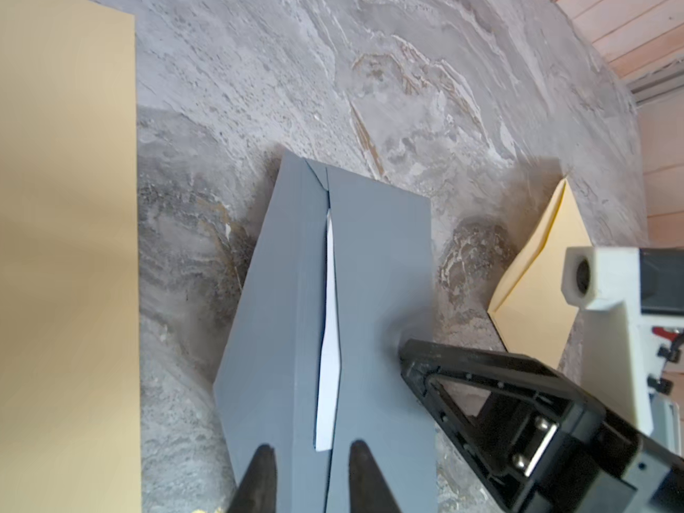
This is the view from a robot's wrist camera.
### How far to the side of the end effector does the paper located at (531, 313) lie? Roughly is fine. Use a full sentence.
Compared with the fingertips, the paper located at (531, 313) sits off to the side by 20cm to the right.

### Distance of the grey envelope located at (266, 381) from the lens? Roughly is fine. Use a full sentence.
The depth of the grey envelope located at (266, 381) is 17cm.

### How far in the gripper's pointing direction does the paper located at (531, 313) lie beyond the fingertips? Roughly is fine. Use a full sentence.
Moving straight along its axis, the tool tip reaches the level of the paper located at (531, 313) after 20cm.

### Would the tool's pointing direction hit within 2.6cm of the grey envelope located at (266, 381)?
no

